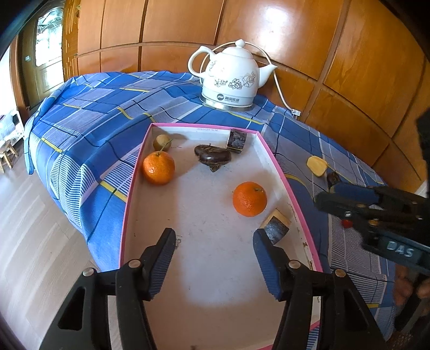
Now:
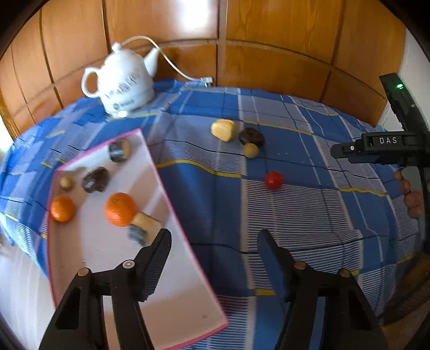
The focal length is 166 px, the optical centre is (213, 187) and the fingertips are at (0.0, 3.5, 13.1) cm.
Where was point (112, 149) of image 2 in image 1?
[234, 137]
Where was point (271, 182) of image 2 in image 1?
[347, 221]
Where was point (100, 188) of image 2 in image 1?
[216, 167]
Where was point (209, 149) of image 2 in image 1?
[307, 177]
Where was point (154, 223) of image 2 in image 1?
[289, 223]
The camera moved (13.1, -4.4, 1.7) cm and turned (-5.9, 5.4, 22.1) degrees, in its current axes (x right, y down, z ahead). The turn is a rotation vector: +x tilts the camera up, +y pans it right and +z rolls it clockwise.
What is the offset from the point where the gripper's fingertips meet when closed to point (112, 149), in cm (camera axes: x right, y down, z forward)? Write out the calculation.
Same point in image 1: (234, 137)
Lens distortion: too large to triangulate
Depth ≈ 21.6 cm
Right of the camera ≈ -15.6 cm
Down from the camera ≈ -5.9 cm
From the fingertips = (right, down, depth) - fingertips = (-15.6, -5.9, 21.6) - (0.0, 3.5, 13.1) = (-15.6, -9.4, 8.5) cm
Between the fingers? no
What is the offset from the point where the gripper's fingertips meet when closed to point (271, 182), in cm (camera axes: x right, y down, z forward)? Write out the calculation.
Same point in image 1: (347, 221)
Lens distortion: too large to triangulate
Depth ≈ 20.9 cm
Right of the camera ≈ 7.6 cm
Down from the camera ≈ -0.7 cm
From the fingertips = (right, down, depth) - fingertips = (7.6, -0.7, 20.9) - (0.0, 3.5, 13.1) = (7.6, -4.2, 7.8) cm
Between the fingers? no
